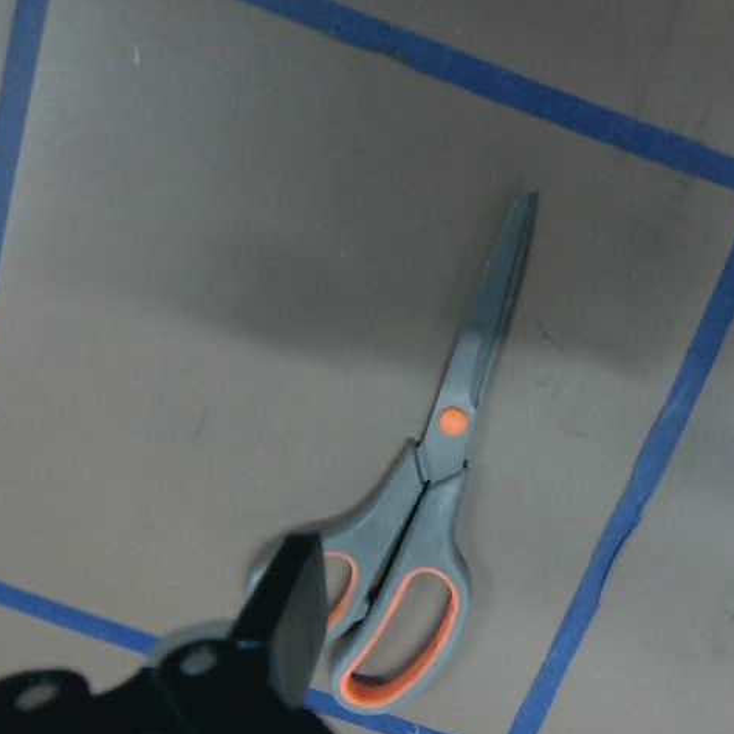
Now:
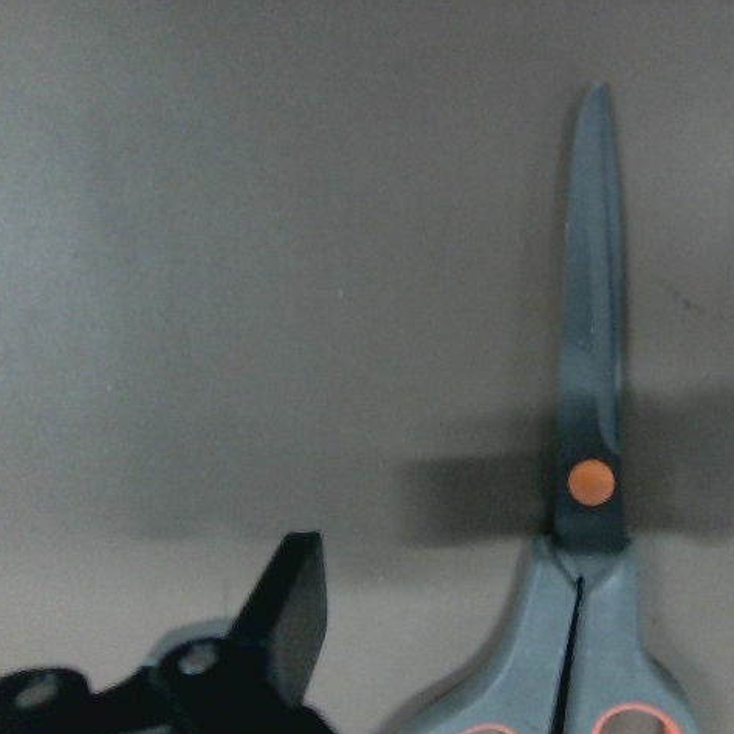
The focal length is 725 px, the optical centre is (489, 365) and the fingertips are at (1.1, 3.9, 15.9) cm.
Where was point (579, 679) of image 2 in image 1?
[407, 541]
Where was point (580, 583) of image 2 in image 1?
[427, 483]
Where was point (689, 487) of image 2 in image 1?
[513, 448]
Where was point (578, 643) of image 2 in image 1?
[414, 519]
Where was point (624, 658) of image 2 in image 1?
[438, 537]
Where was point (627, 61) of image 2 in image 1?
[551, 183]
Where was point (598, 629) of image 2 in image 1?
[428, 514]
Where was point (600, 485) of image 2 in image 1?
[459, 427]
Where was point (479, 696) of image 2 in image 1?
[342, 532]
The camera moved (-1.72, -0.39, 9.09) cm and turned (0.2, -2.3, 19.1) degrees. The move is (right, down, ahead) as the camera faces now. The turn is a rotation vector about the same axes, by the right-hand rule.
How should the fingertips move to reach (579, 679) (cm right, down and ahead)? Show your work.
In image 1: (407, 541)
Lens distortion: small
Corrected for the turn = (407, 541) rotated by (-0.2, 2.3, -19.1) degrees = (498, 556)
Shift in y = 556 - 679 = -123 px
Pixels from centre = 556 - 365 = 191 px
Depth = (focal length * move down - pixels from centre * move ahead) / shift = (725 * (-0.39) - 191 * 9.09) / (-123) = (-282.75 - 1736.19) / (-123) = -2018.94 / (-123) = 16.4 cm
Right of the camera = (x - centre x) * depth / focal length = (579 - 489) * 16.4 / 725 = 2.0 cm
Down from the camera = (y - centre y) * depth / focal length = (679 - 365) * 16.4 / 725 = 7.1 cm
Offset = (right, down, depth) - fingertips = (2.0, 7.1, 16.4) - (1.1, 3.9, 15.9) = (0.9, 3.2, 0.5) cm
Would the fingertips close on that exact spot? no
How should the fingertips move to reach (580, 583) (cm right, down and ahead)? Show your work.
In image 1: (427, 483)
Lens distortion: small
Corrected for the turn = (427, 483) rotated by (-0.2, 2.3, -19.1) degrees = (498, 494)
Shift in y = 494 - 583 = -89 px
Pixels from centre = 494 - 365 = 129 px
Depth = (focal length * move down - pixels from centre * move ahead) / shift = (725 * (-0.39) - 129 * 9.09) / (-89) = (-282.75 - 1172.61) / (-89) = -1455.36 / (-89) = 16.4 cm
Right of the camera = (x - centre x) * depth / focal length = (580 - 489) * 16.4 / 725 = 2.1 cm
Down from the camera = (y - centre y) * depth / focal length = (583 - 365) * 16.4 / 725 = 4.9 cm
Offset = (right, down, depth) - fingertips = (2.1, 4.9, 16.4) - (1.1, 3.9, 15.9) = (1.0, 1.0, 0.5) cm
Would the fingertips close on that exact spot? maybe
